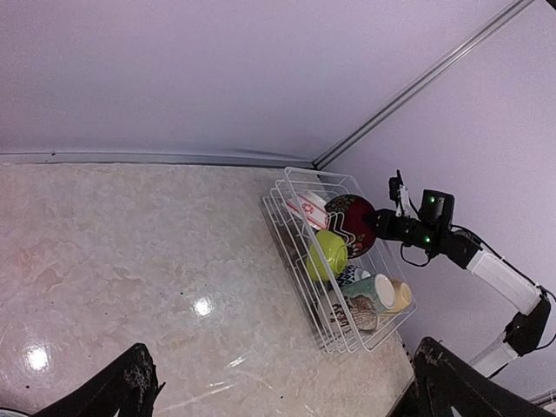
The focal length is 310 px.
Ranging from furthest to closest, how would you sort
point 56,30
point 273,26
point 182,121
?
point 182,121 → point 273,26 → point 56,30

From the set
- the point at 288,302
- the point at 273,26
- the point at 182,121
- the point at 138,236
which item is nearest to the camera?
the point at 273,26

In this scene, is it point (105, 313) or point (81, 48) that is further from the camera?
point (105, 313)

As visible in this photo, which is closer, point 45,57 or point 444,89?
point 45,57

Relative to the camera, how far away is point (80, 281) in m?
0.35

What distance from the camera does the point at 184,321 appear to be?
0.43m

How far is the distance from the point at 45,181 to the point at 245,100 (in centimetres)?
39.0

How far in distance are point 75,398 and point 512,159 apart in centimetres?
90.3

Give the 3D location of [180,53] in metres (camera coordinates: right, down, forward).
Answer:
(-0.145, -0.228, 0.396)

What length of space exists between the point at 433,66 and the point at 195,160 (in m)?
0.69

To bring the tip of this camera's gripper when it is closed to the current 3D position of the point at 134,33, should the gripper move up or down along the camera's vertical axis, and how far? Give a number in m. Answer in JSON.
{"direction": "up", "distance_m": 0.281}

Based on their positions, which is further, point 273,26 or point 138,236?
point 138,236

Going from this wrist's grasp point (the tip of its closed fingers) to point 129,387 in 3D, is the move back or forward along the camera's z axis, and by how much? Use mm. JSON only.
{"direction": "back", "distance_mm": 18}

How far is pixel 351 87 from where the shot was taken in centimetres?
68.0

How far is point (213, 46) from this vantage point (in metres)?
0.41

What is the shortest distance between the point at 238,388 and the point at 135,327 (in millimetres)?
186

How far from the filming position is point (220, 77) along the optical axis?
482 millimetres

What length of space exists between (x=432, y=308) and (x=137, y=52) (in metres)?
0.94

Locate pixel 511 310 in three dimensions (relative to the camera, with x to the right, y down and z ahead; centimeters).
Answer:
(63.9, 27.9, 64.4)

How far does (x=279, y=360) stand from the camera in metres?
0.51

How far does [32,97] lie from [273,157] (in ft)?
2.02

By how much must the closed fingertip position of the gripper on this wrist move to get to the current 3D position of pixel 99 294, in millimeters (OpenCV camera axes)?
(-251, 67, 271)

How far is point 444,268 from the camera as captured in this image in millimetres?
778

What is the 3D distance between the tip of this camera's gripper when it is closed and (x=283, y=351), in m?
0.48

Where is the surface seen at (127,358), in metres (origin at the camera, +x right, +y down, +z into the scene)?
(-0.047, 0.047, 0.080)

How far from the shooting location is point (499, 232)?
0.67 m

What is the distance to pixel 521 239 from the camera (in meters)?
0.63
